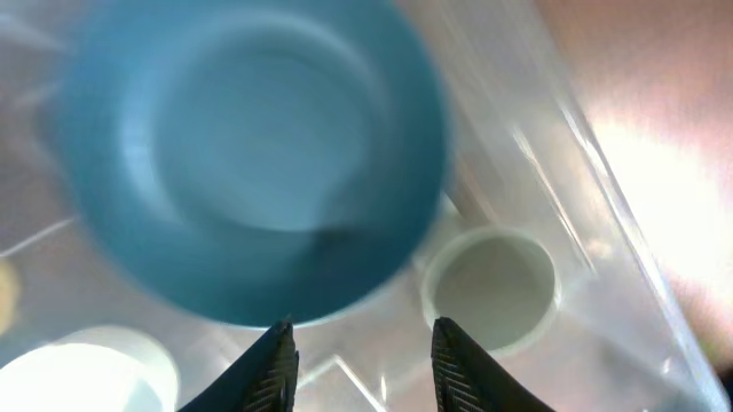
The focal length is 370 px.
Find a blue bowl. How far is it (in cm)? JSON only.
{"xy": [250, 121], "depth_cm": 23.8}
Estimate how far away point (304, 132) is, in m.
0.244
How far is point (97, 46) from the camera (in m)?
0.176
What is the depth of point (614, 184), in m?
0.305
